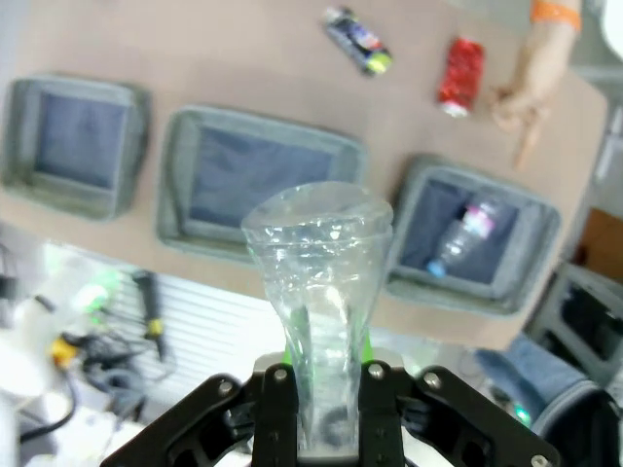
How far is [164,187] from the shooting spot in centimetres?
50.9

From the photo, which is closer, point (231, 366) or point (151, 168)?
point (151, 168)

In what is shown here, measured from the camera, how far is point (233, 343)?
848 millimetres

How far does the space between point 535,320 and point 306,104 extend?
1.767 meters

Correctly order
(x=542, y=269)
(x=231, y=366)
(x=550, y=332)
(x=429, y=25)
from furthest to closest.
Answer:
(x=550, y=332) > (x=231, y=366) > (x=542, y=269) > (x=429, y=25)

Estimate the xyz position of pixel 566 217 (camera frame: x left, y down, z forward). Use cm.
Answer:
(-50.8, -5.0, 58.3)

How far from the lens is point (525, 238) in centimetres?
58.6

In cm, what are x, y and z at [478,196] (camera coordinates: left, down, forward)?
(-28.8, -8.0, 56.5)

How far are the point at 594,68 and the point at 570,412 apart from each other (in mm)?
1570

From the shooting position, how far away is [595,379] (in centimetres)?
108.1

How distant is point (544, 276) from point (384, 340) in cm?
40.2

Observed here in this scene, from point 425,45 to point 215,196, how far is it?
0.420 meters

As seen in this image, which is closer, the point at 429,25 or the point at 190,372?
the point at 429,25

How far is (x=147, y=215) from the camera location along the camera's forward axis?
588 mm

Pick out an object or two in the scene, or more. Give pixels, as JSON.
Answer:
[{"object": "clear plastic bag", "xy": [316, 244]}]

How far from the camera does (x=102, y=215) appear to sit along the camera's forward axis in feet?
1.750

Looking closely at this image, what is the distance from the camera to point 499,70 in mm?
494

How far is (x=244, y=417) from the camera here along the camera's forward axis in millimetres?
102
